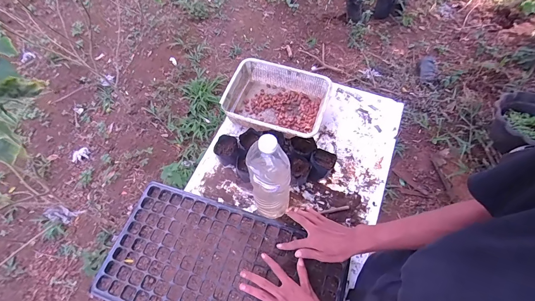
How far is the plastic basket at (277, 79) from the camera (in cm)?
84.5
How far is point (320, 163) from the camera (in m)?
0.718
